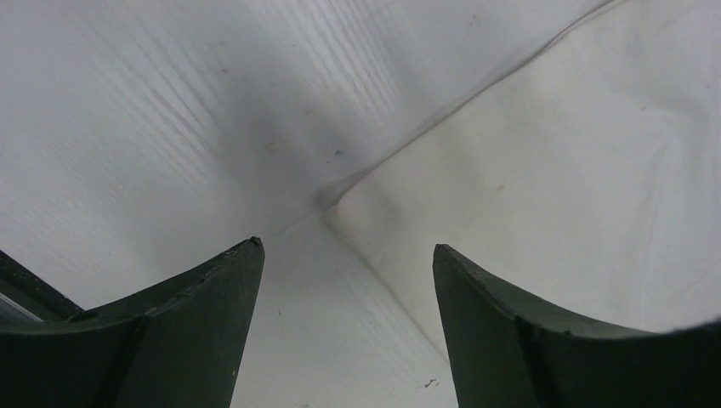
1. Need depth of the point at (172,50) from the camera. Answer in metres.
0.146 metres
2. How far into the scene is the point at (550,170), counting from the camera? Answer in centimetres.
19.8 centimetres
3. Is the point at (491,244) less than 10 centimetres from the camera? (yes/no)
no
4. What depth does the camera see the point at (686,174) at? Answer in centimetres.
21.6 centimetres
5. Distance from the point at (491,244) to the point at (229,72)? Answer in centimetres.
16.1 centimetres
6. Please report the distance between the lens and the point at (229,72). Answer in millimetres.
153 millimetres
